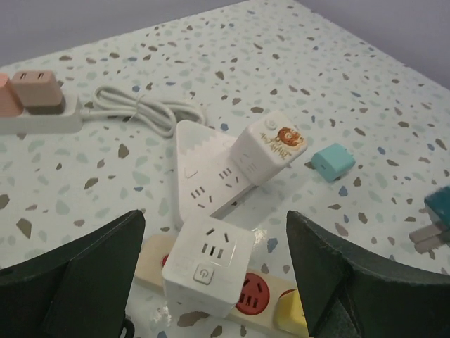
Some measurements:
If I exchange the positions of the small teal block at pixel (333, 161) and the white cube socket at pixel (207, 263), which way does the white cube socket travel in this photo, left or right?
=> right
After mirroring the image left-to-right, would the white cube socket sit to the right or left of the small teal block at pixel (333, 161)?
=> right
